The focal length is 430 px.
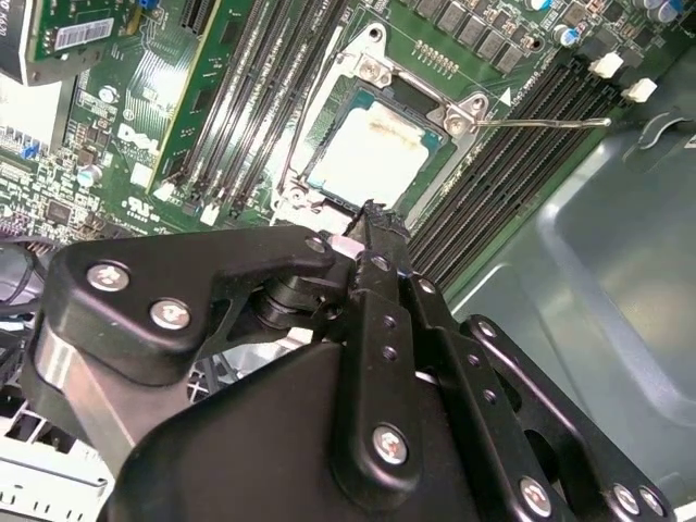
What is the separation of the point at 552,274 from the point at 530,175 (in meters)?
0.051

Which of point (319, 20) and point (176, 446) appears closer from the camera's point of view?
point (176, 446)

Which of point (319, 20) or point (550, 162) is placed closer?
point (319, 20)

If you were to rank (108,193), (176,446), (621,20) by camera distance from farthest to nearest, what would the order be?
1. (108,193)
2. (621,20)
3. (176,446)

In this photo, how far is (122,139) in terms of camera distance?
0.686ft

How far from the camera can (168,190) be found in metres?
0.203

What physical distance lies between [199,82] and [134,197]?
0.087 m

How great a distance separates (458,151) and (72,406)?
187 mm

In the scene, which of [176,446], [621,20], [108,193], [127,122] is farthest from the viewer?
[108,193]

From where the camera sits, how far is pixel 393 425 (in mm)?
66

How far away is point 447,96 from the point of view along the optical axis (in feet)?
0.638

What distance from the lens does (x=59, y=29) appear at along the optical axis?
5.01 inches

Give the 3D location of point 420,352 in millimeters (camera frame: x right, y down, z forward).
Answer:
(18, 23, 106)

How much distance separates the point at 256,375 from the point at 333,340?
2.9 centimetres

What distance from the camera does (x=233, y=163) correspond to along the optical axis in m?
0.213

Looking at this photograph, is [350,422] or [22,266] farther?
[22,266]

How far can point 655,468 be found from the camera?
0.418ft

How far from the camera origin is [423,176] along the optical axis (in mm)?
216

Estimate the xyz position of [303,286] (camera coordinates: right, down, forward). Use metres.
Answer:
(-0.010, 0.007, 0.107)

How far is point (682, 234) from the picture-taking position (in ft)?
0.509

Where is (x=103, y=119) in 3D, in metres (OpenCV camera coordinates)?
(-0.115, -0.067, 0.204)

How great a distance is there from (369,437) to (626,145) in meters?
0.202

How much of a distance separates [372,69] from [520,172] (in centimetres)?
8.8
